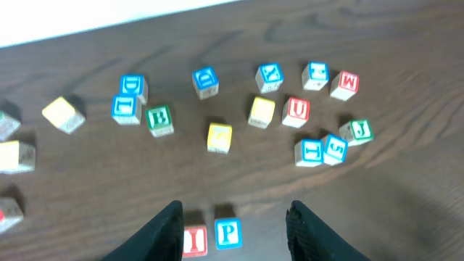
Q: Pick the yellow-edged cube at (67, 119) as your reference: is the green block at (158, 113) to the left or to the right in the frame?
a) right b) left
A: a
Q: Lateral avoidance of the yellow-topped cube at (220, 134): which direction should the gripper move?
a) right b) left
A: a
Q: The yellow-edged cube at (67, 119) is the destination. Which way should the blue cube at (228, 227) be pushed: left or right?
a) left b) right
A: a
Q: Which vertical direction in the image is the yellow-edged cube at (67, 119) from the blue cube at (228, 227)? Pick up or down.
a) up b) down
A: a
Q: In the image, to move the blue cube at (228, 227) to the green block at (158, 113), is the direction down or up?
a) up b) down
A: a
